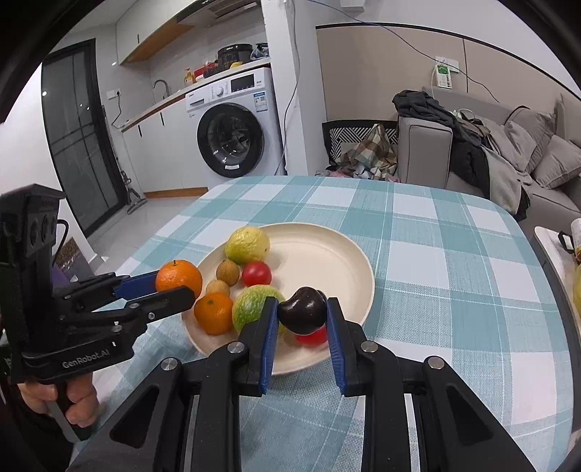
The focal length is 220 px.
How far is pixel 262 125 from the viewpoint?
105.1cm

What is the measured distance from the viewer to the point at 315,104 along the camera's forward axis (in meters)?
1.162

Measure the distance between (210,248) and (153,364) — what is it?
0.191 meters

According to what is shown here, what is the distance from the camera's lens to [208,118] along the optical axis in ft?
3.504

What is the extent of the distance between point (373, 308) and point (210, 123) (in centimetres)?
136.1

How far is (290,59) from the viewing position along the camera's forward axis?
0.797m

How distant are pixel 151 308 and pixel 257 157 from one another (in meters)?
1.175

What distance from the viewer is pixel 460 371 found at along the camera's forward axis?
0.445 ft

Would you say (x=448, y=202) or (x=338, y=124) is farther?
(x=338, y=124)

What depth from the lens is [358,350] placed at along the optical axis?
0.075 m

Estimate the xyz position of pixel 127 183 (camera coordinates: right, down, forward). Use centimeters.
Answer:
(-181.9, -71.8, 172.9)

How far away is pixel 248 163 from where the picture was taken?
1181 mm

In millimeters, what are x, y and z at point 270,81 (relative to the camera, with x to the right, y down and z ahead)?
(-159, -887, 906)

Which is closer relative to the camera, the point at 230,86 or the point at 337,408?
the point at 337,408

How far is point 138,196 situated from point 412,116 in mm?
2509

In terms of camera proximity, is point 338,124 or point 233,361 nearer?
point 233,361

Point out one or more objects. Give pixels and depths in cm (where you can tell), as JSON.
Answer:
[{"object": "checked worktop", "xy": [436, 272], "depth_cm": 22.7}, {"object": "red tomato", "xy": [312, 338]}, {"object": "dark plum", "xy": [303, 310], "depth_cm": 11.3}]

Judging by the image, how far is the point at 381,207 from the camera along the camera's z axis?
13.81 inches
